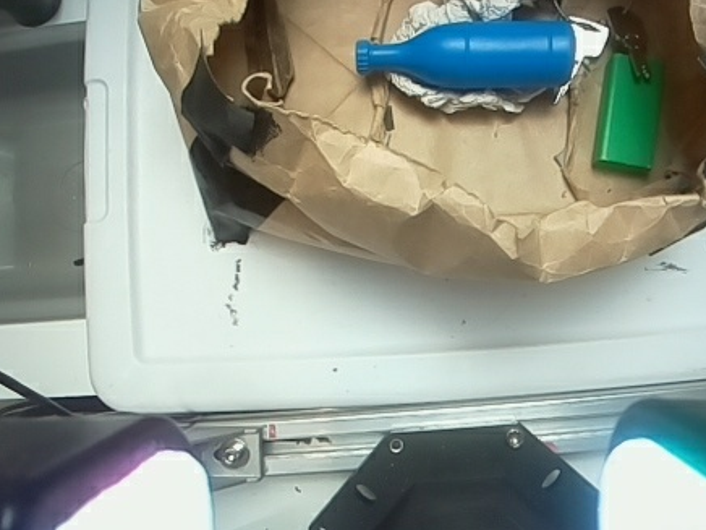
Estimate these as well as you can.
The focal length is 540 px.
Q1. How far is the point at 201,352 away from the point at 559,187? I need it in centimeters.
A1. 21.4 centimeters

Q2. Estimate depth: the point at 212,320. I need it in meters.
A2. 0.295 meters

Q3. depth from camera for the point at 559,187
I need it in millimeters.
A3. 283 millimeters

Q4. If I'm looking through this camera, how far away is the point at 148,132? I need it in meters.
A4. 0.305 meters

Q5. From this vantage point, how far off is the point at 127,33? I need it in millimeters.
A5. 310 millimeters

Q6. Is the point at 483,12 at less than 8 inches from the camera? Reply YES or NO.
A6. NO

